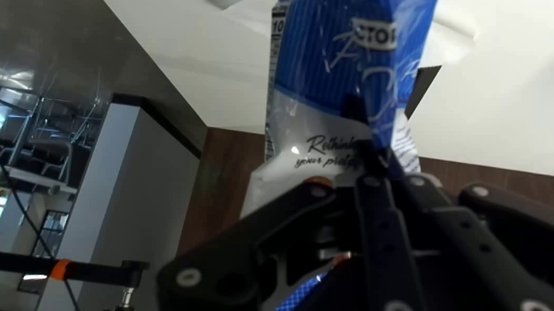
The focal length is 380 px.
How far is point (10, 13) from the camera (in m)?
2.286
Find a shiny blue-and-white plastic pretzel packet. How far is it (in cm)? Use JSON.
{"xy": [353, 10], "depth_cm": 13.0}
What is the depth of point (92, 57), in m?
2.670
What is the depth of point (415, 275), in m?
0.077
